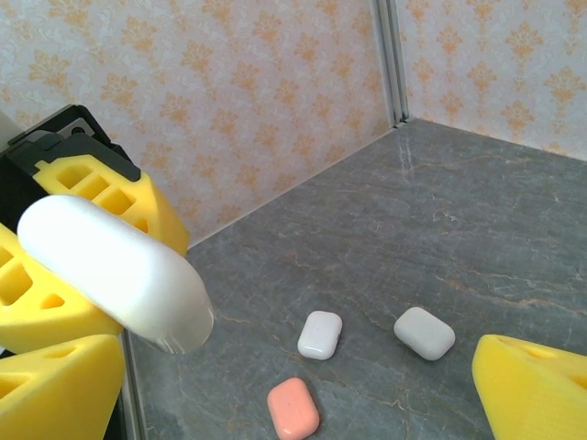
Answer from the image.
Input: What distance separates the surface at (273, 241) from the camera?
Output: The z-distance from the camera to the surface at (273, 241) is 24.1 in.
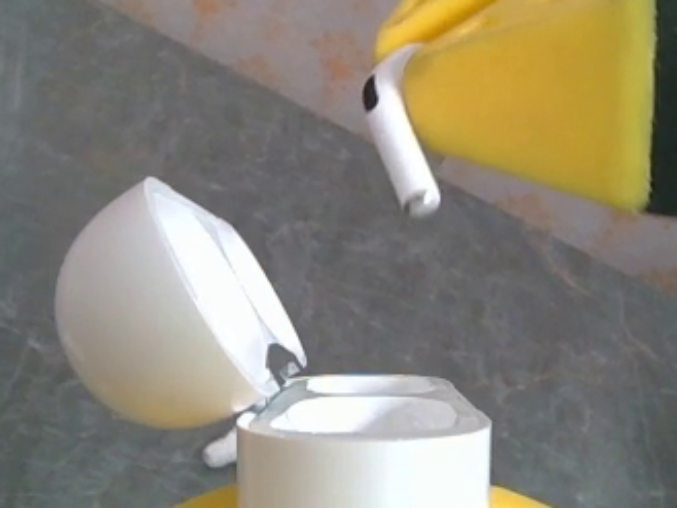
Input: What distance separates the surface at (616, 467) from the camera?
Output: The z-distance from the camera to the surface at (616, 467) is 18.8 in.
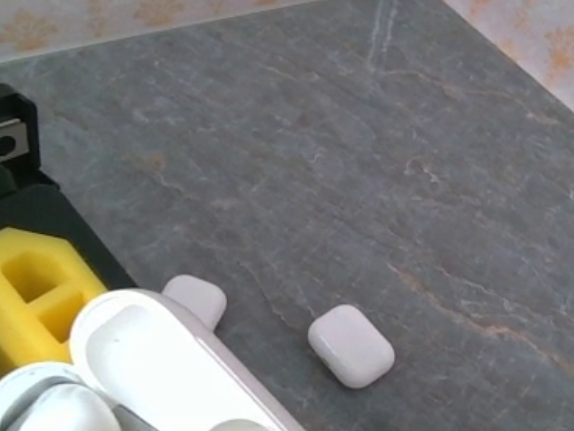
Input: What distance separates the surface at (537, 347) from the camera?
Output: The z-distance from the camera to the surface at (537, 347) is 17.4 in.
